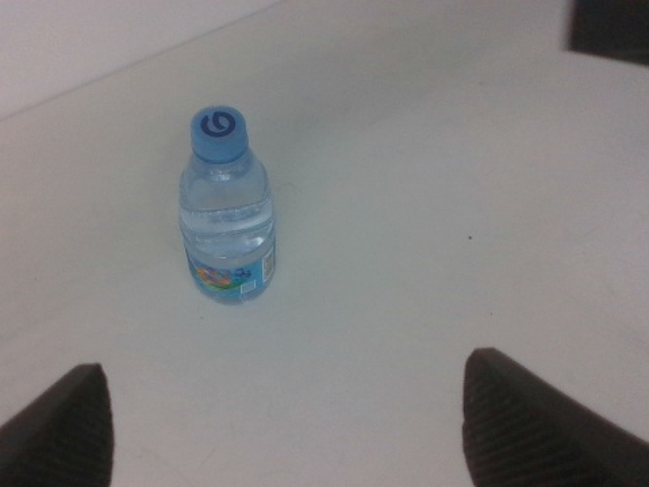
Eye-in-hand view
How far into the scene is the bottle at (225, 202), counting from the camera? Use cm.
36.8
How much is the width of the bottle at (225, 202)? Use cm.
5.8
